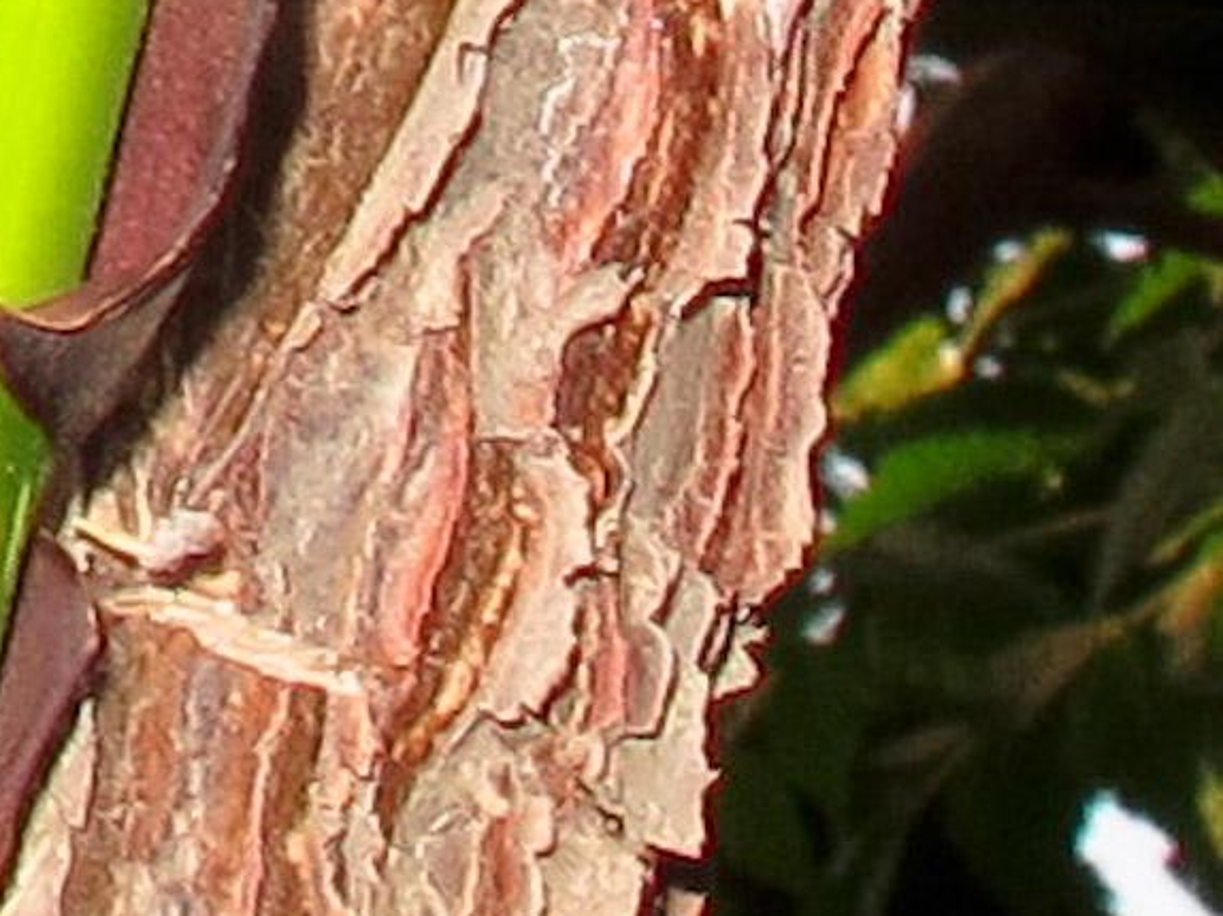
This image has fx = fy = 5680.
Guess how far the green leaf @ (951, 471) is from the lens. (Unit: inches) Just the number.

28.7

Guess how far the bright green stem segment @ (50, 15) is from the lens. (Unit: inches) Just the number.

12.6

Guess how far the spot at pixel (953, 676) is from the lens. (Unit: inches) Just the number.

27.9

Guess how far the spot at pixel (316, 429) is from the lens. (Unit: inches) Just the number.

14.6

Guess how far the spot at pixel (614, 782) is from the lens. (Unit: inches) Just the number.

15.0

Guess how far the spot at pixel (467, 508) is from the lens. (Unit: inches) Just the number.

14.7

